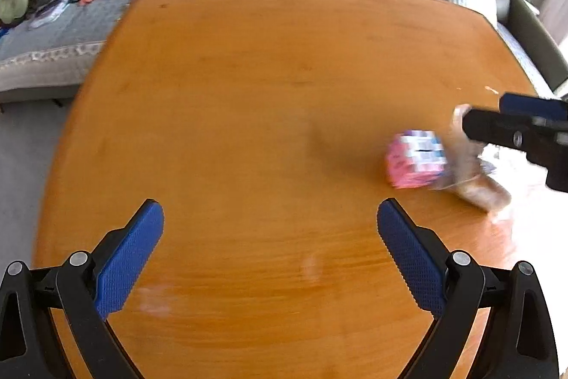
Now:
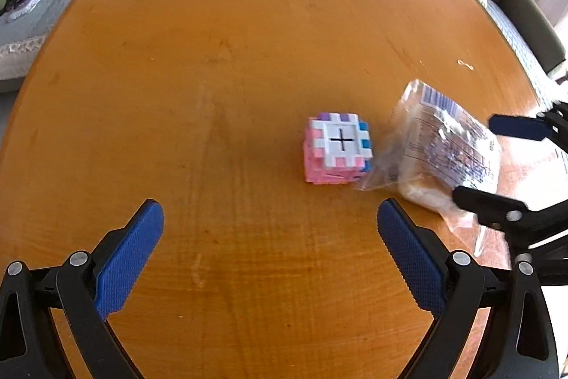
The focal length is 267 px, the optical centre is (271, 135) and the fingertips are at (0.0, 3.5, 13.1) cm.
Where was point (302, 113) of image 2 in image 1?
[379, 129]
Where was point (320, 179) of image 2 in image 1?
[404, 183]
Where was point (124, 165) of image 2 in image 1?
[223, 175]
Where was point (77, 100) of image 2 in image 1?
[156, 111]
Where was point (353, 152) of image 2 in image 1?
[432, 159]
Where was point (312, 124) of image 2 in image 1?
[400, 139]
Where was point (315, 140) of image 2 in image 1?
[406, 151]
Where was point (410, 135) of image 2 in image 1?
[467, 146]
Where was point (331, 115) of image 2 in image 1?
[412, 131]
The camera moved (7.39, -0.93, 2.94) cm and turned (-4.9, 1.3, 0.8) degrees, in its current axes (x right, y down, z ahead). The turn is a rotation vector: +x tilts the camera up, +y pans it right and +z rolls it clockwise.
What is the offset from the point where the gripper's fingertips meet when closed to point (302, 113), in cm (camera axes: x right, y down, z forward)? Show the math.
Same point in image 1: (379, 129)
Lens distortion: too large to triangulate
Depth by eye ≈ 21.6 cm
Right of the camera = (x - centre x) * depth / focal length = (302 - 271) * 21.6 / 267 = 2.5 cm
Down from the camera = (y - centre y) * depth / focal length = (113 - 135) * 21.6 / 267 = -1.8 cm
Offset = (right, down, depth) - fingertips = (2.5, -1.8, 21.6) - (0.0, 3.5, 13.1) = (2.5, -5.3, 8.5) cm
If I closed now, would that point be between the fingertips? no
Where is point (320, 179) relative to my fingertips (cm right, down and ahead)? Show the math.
Same point in image 1: (404, 183)
Lens distortion: too large to triangulate
Depth by eye ≈ 17.7 cm
Right of the camera = (x - centre x) * depth / focal length = (320 - 271) * 17.7 / 267 = 3.2 cm
Down from the camera = (y - centre y) * depth / focal length = (179 - 135) * 17.7 / 267 = 2.9 cm
Offset = (right, down, depth) - fingertips = (3.2, 2.9, 17.7) - (0.0, 3.5, 13.1) = (3.2, -0.6, 4.6) cm
If I closed now, would that point be between the fingertips? no
